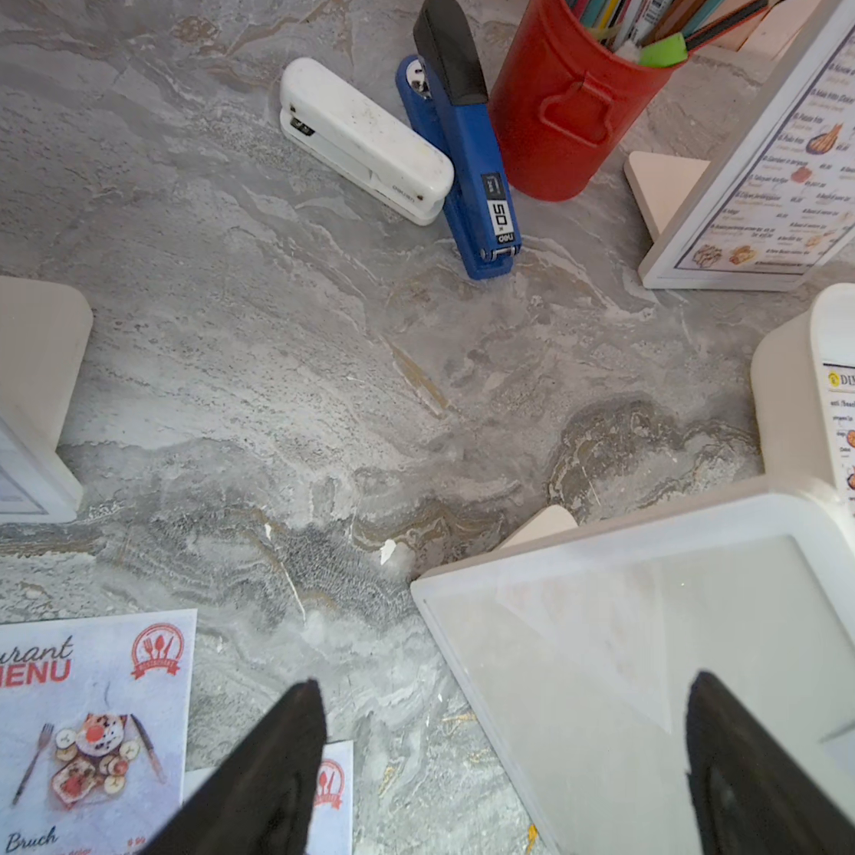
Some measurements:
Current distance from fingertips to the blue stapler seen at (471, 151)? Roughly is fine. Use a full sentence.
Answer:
Right now, the blue stapler seen at (471, 151) is 28 centimetres from the gripper tips.
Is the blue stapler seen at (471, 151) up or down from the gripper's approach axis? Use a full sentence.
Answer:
In the gripper's own frame, pointing straight at the blue stapler seen at (471, 151) requires the gripper to move up.
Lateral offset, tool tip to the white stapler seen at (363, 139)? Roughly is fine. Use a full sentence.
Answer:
I need to move sideways to line up with the white stapler seen at (363, 139), and the move is 8 centimetres to the left.
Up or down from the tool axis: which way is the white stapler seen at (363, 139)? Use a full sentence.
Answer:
For pointing at the white stapler seen at (363, 139), the required vertical shift in the gripper frame is up.
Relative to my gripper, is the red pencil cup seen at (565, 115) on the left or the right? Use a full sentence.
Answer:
Compared with the jaws, the red pencil cup seen at (565, 115) is off to the right.
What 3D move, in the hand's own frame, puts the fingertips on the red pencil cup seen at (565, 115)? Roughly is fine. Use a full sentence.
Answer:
The fingertips will meet the red pencil cup seen at (565, 115) after a gripper-frame move of 4 centimetres to the right, 9 centimetres up and 27 centimetres forward.
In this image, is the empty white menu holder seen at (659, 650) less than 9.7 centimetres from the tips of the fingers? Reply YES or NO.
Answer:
YES.
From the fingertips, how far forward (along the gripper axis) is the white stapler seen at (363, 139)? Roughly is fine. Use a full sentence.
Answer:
Moving straight along its axis, the tool tip reaches the level of the white stapler seen at (363, 139) after 26 centimetres.
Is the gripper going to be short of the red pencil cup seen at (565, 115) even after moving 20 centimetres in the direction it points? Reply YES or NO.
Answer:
YES.
